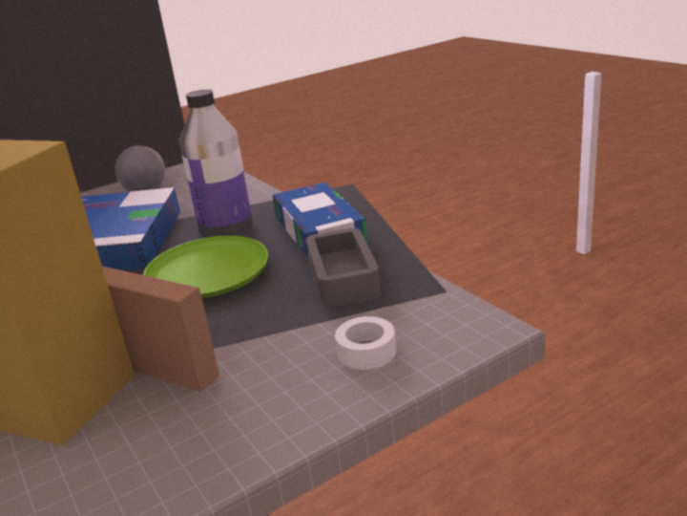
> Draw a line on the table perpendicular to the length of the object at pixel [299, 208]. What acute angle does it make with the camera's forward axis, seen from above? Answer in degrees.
approximately 69°
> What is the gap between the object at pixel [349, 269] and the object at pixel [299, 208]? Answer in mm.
approximately 3 millimetres
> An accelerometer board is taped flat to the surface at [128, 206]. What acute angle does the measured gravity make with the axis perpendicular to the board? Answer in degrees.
approximately 0°
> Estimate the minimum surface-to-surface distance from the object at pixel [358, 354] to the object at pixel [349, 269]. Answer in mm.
approximately 56 millimetres
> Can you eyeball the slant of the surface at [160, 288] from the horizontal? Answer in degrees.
approximately 0°
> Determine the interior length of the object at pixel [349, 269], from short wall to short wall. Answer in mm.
approximately 86 millimetres
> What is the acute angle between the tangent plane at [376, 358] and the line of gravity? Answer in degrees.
approximately 0°
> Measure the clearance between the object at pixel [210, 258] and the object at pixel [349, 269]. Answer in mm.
approximately 43 millimetres
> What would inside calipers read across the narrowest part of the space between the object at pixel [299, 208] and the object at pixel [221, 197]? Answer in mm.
approximately 28 millimetres
